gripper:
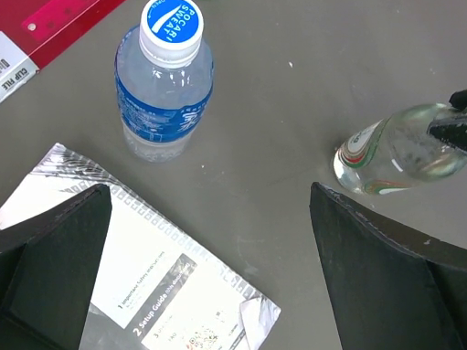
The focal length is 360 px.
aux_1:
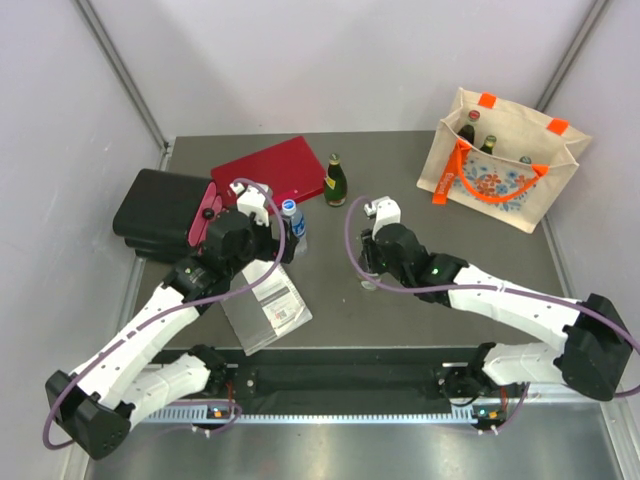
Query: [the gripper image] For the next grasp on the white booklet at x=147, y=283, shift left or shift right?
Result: To center on the white booklet at x=147, y=283, the arm must translate left.
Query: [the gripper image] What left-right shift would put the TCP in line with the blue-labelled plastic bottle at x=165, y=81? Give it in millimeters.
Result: The sideways correction needed to align the end effector with the blue-labelled plastic bottle at x=165, y=81 is 23 mm to the left.
